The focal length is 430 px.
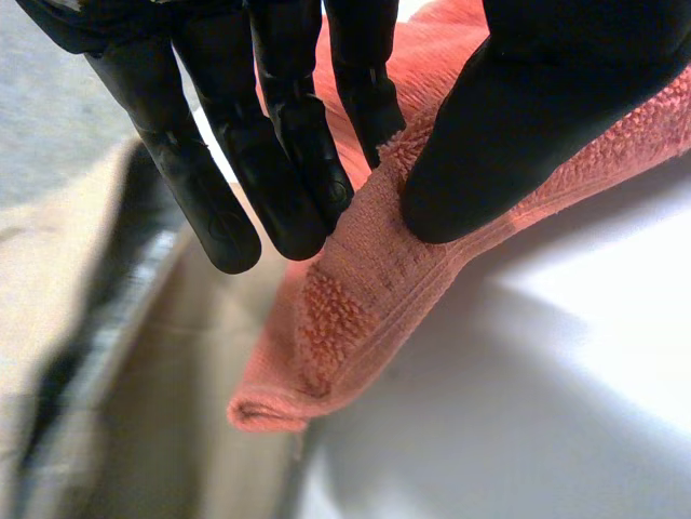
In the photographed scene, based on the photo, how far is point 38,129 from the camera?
548mm

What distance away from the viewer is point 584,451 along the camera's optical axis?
0.395ft

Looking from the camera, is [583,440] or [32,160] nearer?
[583,440]

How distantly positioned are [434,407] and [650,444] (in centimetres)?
6.0

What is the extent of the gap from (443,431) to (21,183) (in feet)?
2.104

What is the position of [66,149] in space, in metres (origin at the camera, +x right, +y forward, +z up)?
(-0.381, 0.571, 0.154)

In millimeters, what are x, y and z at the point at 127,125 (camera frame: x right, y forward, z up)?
(-314, 604, 197)

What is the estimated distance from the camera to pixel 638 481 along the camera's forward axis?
0.113 meters

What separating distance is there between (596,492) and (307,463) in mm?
88

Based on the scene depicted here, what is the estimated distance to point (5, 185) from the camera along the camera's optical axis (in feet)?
1.789

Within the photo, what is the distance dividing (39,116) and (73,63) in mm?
83

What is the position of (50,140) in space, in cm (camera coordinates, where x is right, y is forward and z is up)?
(-39.4, 55.8, 16.4)

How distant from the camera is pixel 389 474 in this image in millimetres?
136

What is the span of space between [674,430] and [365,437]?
0.089m

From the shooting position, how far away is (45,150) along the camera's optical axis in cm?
55.8

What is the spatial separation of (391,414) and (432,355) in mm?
25

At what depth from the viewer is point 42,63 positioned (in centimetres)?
53.3

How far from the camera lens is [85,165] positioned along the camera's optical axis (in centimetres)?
58.9

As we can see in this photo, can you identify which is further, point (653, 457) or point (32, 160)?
point (32, 160)

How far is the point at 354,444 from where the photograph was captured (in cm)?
14.5
